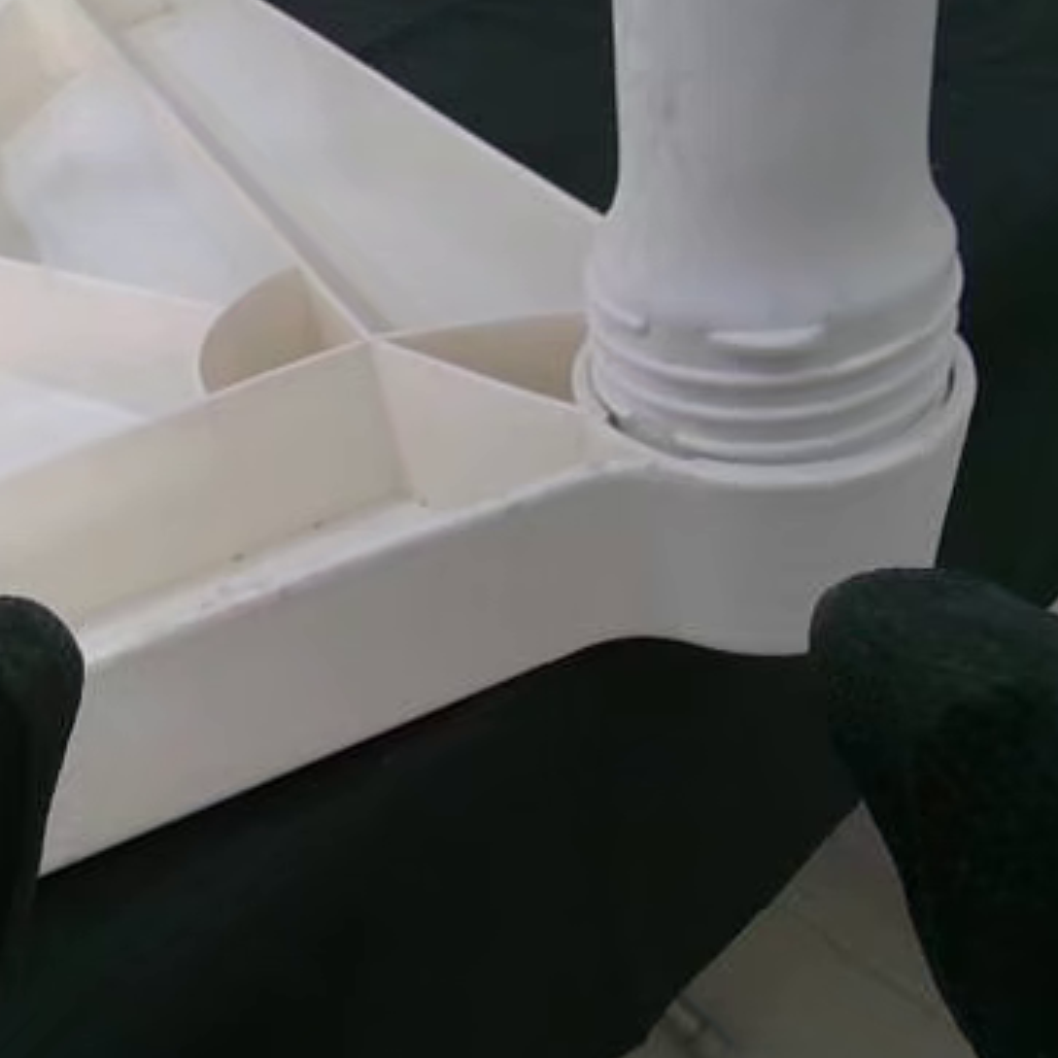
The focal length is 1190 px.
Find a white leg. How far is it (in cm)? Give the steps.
Location: (773, 278)
Edges: (622, 128), (925, 128)
Apparent size = 925 - 622 = 303 px
Real size ≈ 3.9 cm
Distance = focal length * real size / apparent size = 1190 * 3.9 / 303 = 15.3 cm
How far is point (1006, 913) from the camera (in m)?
0.08
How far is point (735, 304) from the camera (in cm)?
16.6
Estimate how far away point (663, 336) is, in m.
0.17
